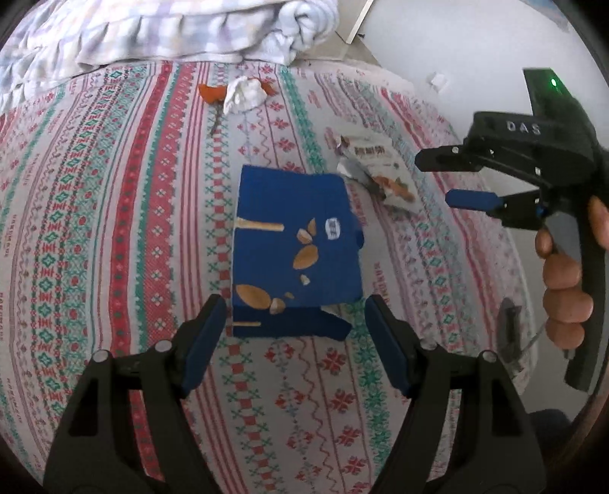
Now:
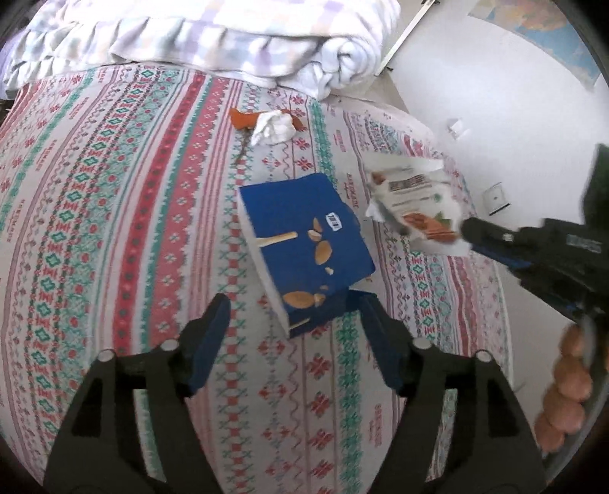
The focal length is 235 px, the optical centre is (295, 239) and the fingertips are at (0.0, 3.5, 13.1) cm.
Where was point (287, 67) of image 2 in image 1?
[249, 39]
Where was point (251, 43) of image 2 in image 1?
[210, 24]
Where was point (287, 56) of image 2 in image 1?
[246, 29]
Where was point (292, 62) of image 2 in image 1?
[253, 33]
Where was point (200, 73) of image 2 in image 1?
[167, 63]
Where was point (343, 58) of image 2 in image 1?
[301, 19]
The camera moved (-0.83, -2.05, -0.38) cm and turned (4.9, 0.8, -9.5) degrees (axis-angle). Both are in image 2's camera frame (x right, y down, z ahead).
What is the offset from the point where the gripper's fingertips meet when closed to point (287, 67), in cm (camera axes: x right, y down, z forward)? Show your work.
In image 1: (249, 39)
Lens distortion: too large to triangulate
Depth ≈ 19.4 cm
Right of the camera ≈ -0.8 cm
Down from the camera ≈ -17.8 cm
From the fingertips = (right, down, depth) − fingertips = (-0.8, -17.8, 19.4) − (0.0, 3.5, 13.1) = (-0.8, -21.3, 6.3) cm
Between the fingers? no
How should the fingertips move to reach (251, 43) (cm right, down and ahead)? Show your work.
In image 1: (210, 24)
Lens distortion: too large to triangulate
Depth ≈ 16.7 cm
Right of the camera ≈ -4.3 cm
Down from the camera ≈ -19.4 cm
From the fingertips = (right, down, depth) − fingertips = (-4.3, -19.4, 16.7) − (0.0, 3.5, 13.1) = (-4.3, -22.9, 3.6) cm
Between the fingers? no
